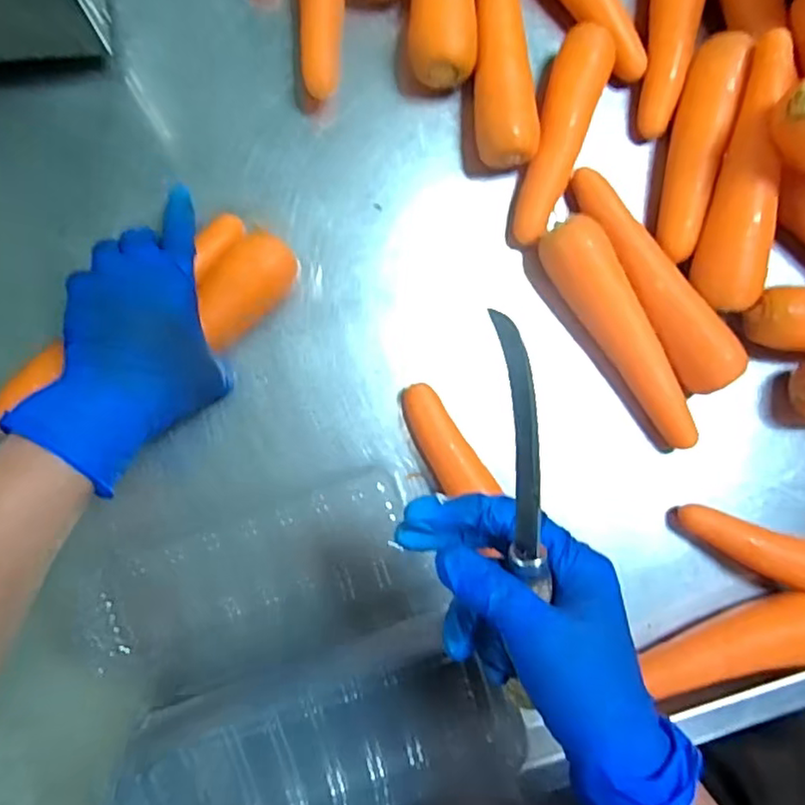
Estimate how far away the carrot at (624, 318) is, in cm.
45.7
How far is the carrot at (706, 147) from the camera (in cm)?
45.9
